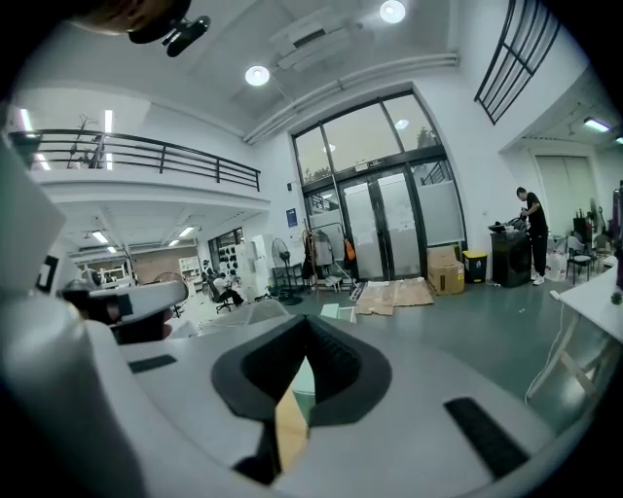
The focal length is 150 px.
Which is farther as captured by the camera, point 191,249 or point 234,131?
point 191,249

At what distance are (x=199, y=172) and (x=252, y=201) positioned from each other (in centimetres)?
140.2

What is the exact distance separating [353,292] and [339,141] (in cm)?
348.4

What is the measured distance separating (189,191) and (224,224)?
3130 millimetres

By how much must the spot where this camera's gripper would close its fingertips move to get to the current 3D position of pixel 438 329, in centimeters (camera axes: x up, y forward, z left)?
(-87.3, 107.1, -140.7)

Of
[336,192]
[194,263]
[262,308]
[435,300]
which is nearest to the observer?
[262,308]

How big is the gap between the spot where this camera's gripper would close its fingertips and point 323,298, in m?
2.901

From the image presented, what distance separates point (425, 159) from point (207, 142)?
15.952ft

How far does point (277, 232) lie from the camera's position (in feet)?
12.632

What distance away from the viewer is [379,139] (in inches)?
105.15

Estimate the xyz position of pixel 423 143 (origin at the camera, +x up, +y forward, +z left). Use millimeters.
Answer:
(2117, 2235, -2346)

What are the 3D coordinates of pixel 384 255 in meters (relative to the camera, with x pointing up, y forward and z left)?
(-0.215, 2.888, -1.552)

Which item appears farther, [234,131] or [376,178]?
[234,131]

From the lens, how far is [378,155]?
2.730 meters

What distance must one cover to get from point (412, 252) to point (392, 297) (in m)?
1.072

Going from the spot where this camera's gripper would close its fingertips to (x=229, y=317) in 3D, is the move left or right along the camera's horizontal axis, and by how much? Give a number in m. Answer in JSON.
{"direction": "left", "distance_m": 1.790}

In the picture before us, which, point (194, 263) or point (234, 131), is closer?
point (234, 131)

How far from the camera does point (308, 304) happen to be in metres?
2.613

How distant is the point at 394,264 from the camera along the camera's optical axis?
281.3cm

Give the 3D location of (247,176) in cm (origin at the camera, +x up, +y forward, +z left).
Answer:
(187.5, 361.7, 172.7)

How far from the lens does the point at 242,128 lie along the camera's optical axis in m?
3.433

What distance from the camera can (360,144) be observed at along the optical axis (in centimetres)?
288.1

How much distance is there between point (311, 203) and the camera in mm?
3640

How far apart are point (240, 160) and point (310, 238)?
2.957m

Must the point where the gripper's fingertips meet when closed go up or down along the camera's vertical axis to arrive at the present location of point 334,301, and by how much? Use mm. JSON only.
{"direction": "down", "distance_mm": 981}

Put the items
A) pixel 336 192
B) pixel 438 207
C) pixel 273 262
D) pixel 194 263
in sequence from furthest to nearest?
pixel 194 263, pixel 273 262, pixel 336 192, pixel 438 207

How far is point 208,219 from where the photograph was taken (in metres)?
3.958
